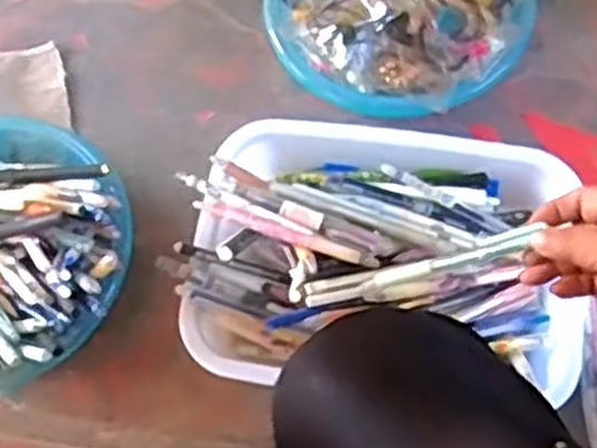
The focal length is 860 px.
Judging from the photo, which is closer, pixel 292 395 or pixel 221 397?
pixel 292 395

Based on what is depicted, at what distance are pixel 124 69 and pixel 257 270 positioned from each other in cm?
28.7

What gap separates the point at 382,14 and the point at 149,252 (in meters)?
0.280

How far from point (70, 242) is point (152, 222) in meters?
0.131

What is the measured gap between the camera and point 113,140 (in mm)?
766

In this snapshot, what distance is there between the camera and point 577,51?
0.788m

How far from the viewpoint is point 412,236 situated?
2.115 feet

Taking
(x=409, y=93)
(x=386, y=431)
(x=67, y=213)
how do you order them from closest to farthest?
(x=386, y=431), (x=67, y=213), (x=409, y=93)

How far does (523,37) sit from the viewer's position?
2.340ft

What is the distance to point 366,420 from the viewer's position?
0.436m

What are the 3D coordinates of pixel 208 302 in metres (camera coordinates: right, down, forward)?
(-0.066, 0.059, 0.636)

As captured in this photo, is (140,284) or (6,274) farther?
(140,284)

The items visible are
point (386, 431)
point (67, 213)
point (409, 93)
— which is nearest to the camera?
point (386, 431)

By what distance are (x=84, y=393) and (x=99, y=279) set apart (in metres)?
0.124

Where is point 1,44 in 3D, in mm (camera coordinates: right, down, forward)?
(-283, -171, 830)

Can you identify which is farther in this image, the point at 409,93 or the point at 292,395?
the point at 409,93

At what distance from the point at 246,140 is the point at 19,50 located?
0.278 meters

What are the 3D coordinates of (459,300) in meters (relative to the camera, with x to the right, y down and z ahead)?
(0.120, 0.057, 0.635)

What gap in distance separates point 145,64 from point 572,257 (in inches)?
18.73

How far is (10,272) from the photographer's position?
647mm

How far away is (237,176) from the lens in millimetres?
671

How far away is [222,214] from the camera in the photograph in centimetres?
64.0

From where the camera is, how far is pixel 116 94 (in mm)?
780
